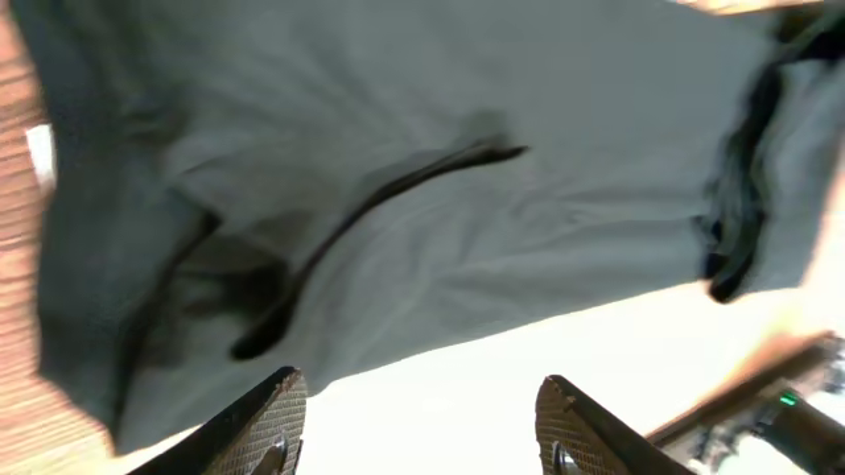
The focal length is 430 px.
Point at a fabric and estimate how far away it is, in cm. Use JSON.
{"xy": [326, 93], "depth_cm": 17.5}
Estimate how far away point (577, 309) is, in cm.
28.7
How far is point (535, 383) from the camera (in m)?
0.32
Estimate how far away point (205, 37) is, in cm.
15.1
